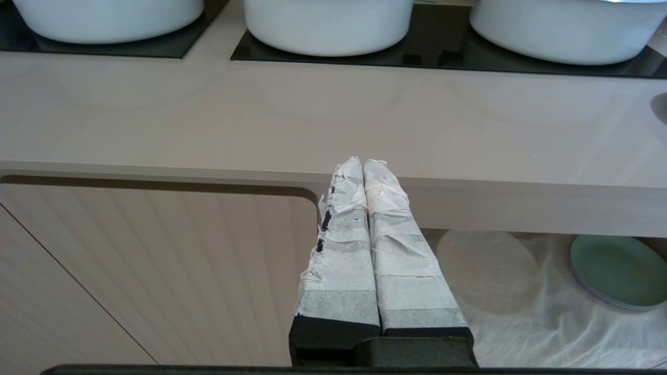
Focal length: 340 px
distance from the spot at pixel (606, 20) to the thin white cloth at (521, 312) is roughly 22.0 inches
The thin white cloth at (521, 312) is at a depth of 28.4 inches.
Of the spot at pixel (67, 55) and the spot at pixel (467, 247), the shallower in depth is the spot at pixel (67, 55).
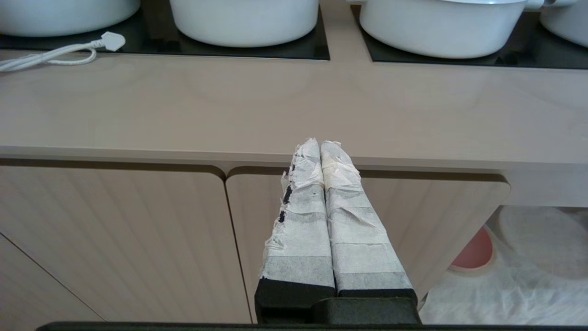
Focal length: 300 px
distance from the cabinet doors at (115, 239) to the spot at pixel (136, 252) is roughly 1.8 inches
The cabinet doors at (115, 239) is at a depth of 20.4 inches.
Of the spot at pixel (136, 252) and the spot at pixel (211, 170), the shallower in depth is the spot at pixel (211, 170).
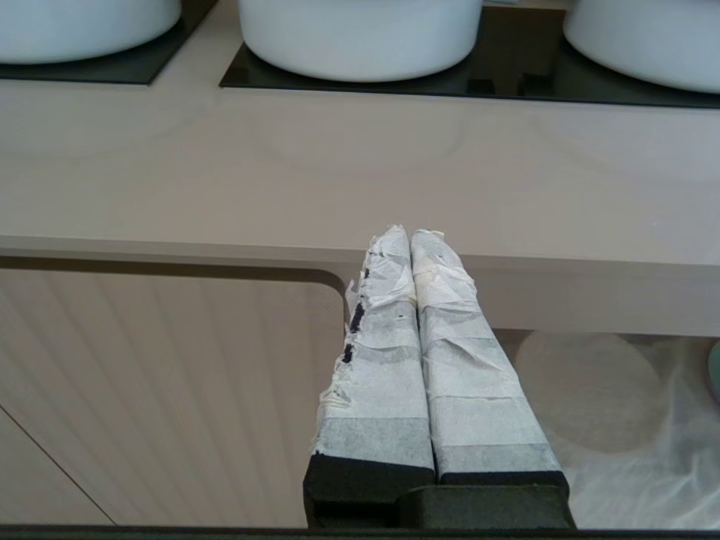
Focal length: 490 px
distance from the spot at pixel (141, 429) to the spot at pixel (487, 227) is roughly 17.8 inches
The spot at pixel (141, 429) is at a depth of 22.4 inches.
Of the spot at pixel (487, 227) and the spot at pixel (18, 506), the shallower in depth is the spot at pixel (487, 227).
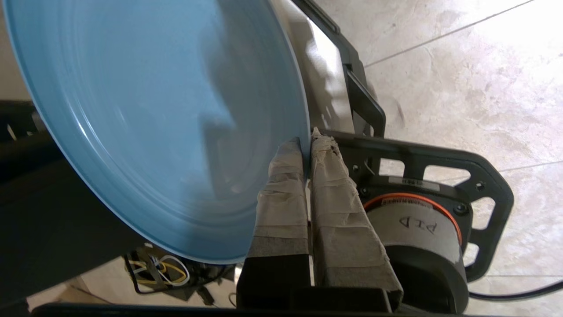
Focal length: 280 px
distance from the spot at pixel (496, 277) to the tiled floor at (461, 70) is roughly 23.6 inches
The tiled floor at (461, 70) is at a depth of 22.6 inches.
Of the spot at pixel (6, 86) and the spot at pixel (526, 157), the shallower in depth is the spot at pixel (526, 157).
